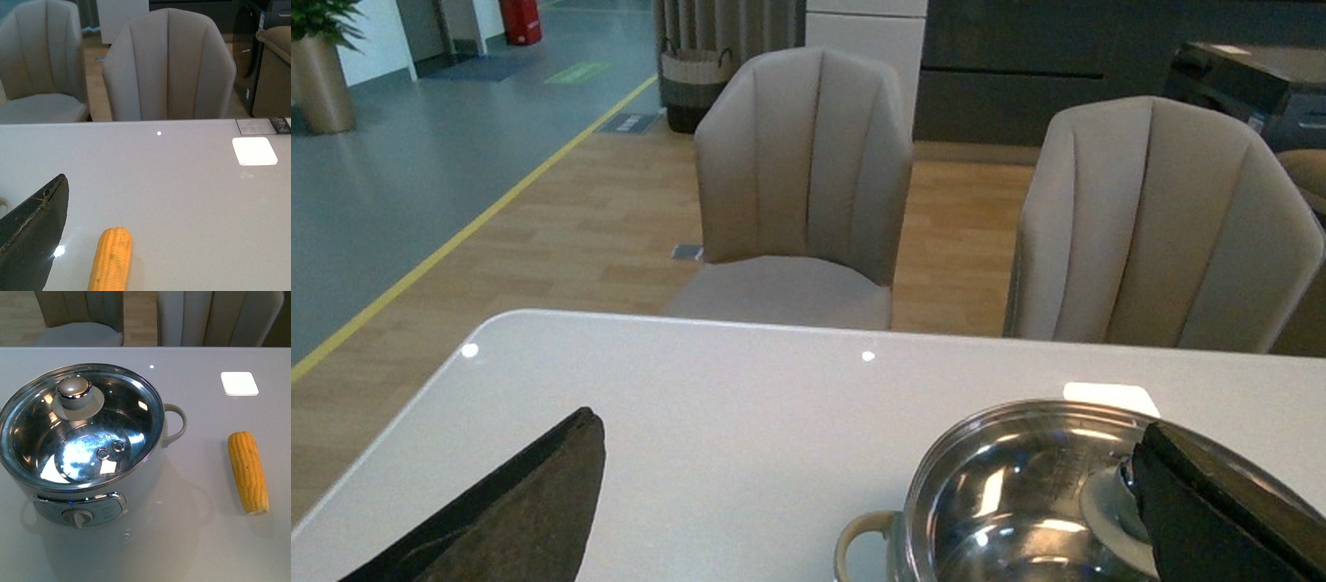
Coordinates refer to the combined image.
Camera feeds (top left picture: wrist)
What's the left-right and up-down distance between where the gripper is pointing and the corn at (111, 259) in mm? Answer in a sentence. The sideways and vertical offset from the gripper's axis to the corn at (111, 259) is 76 millimeters to the left and 281 millimeters down.
